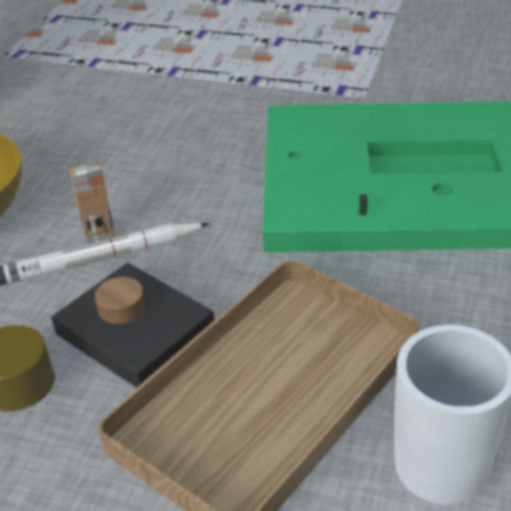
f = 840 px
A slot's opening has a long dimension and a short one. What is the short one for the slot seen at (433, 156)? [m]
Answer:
0.036
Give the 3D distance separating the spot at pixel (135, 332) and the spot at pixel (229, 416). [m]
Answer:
0.067
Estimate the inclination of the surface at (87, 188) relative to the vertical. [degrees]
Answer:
0
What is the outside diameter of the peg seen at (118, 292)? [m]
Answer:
0.024
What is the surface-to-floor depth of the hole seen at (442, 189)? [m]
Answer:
0.004
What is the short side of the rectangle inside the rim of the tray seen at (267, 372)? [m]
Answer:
0.084
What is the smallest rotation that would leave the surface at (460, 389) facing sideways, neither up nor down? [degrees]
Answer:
3
